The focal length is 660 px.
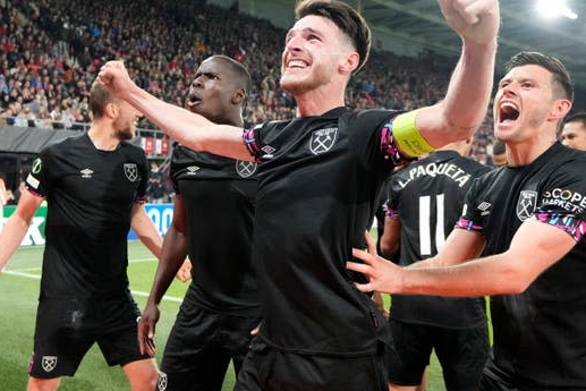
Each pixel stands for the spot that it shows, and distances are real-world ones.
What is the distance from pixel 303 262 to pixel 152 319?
1688 mm

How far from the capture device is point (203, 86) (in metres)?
3.61

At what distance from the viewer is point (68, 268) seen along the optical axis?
385 centimetres

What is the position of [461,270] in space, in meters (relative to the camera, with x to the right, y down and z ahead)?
(0.53, 0.23, 2.07)

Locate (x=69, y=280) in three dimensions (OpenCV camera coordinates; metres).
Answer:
(-1.27, 0.48, 3.82)

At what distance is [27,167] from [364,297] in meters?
17.5

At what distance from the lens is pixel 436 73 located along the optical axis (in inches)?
1587

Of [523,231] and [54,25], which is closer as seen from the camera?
[523,231]

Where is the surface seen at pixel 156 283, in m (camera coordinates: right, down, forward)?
(-0.74, 0.48, 3.67)

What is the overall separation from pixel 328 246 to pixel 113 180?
2183mm

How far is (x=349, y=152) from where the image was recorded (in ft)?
6.98

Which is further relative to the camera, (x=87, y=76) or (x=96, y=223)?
(x=87, y=76)

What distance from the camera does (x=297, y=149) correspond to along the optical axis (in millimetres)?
2258

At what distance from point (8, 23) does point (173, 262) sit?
1897 cm

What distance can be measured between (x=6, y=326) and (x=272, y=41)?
24900 mm

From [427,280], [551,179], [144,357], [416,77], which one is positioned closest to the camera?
[427,280]

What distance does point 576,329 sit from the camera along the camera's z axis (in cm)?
241

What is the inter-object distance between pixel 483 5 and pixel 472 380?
3.13 metres

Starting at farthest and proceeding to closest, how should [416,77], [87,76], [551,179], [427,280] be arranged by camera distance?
1. [416,77]
2. [87,76]
3. [551,179]
4. [427,280]

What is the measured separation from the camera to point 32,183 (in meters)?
3.90

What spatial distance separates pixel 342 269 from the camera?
2.15 metres

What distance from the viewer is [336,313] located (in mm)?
2132

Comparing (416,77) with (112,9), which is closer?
(112,9)
